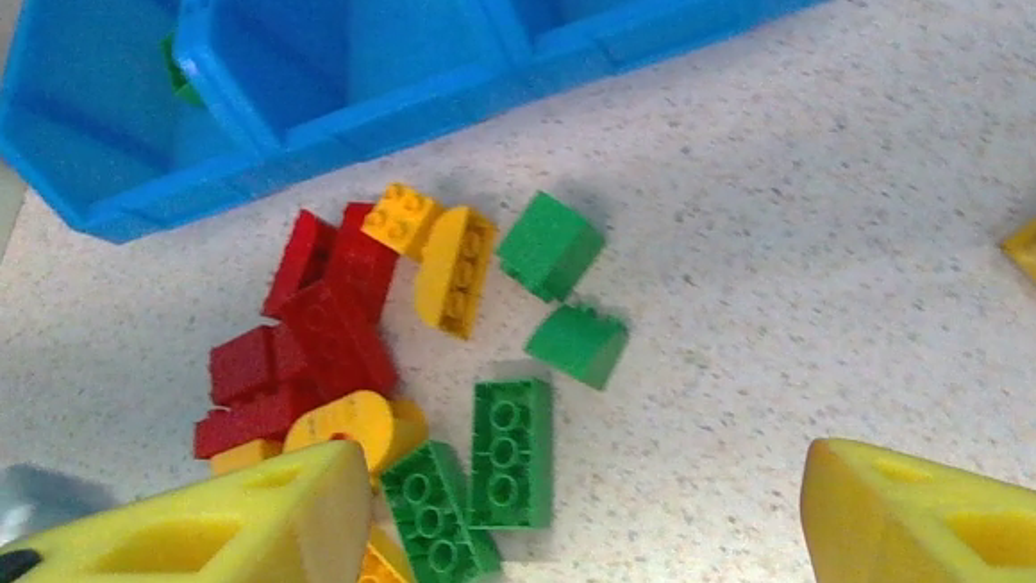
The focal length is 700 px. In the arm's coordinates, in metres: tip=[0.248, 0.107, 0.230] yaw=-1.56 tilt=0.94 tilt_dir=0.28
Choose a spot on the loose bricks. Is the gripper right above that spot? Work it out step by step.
Loose bricks: at (340, 328)
Spot straight below the gripper: (778, 518)
Error right in the image ≈ -0.199 m
Error up in the image ≈ 0.092 m
Image right, in the arm's axes = (cos(yaw), sin(yaw)) = (cos(-1.56), sin(-1.56)) = (0.011, -1.000)
Image up, in the arm's axes = (-sin(yaw), cos(yaw)) = (1.000, 0.011)
Move = error right · image right + error up · image up = -0.199 · (0.011, -1.000) + 0.092 · (1.000, 0.011) = (0.090, 0.200) m
Target = tip + move = (0.248, 0.107) + (0.090, 0.200) = (0.338, 0.307) m
Length of the move = √(0.090² + 0.200²) = 0.219 m
Lined up (within 0.02 m)? 0.219 ≥ 0.02, so no
